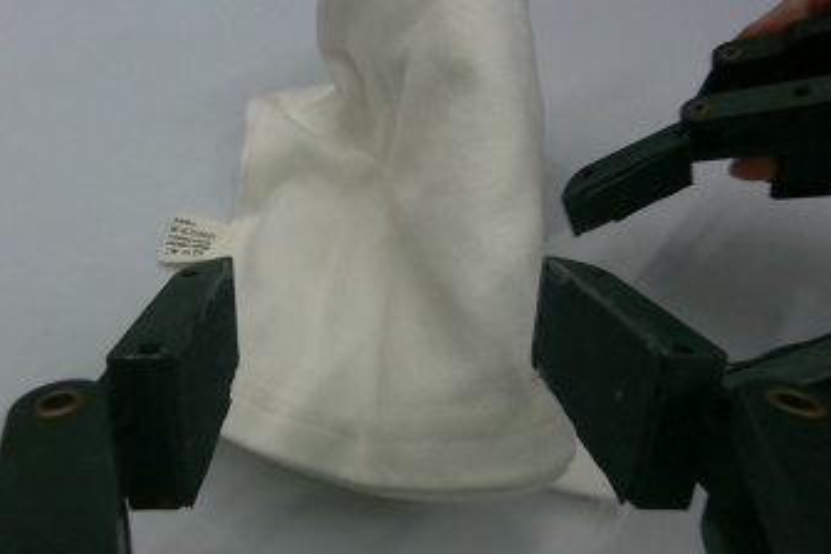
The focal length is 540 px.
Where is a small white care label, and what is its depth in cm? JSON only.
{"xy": [196, 243], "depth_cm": 19.6}
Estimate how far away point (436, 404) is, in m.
0.11
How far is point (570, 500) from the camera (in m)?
0.15
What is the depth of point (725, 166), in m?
0.25
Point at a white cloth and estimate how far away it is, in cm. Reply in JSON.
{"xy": [429, 226], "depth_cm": 12.5}
